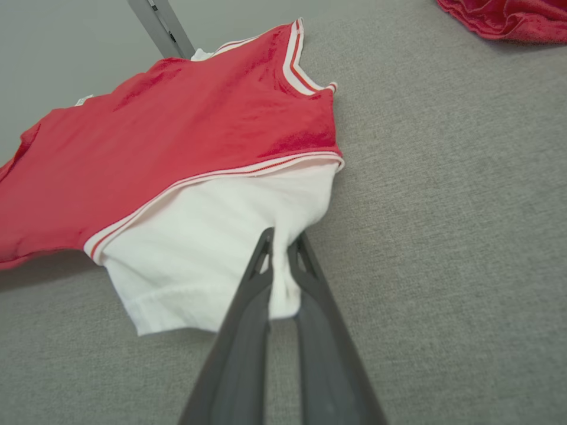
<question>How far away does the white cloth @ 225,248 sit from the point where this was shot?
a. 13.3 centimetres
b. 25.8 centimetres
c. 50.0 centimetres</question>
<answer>a</answer>
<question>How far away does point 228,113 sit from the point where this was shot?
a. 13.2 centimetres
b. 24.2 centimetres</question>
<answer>b</answer>
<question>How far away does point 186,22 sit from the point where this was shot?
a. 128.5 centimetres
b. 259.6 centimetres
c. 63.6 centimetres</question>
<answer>c</answer>
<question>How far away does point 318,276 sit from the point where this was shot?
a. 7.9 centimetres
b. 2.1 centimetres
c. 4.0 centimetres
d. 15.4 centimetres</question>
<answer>a</answer>
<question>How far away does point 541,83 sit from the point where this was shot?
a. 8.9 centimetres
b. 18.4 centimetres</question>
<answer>b</answer>
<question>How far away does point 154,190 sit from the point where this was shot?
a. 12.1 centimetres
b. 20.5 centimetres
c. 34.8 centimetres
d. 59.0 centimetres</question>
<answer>b</answer>
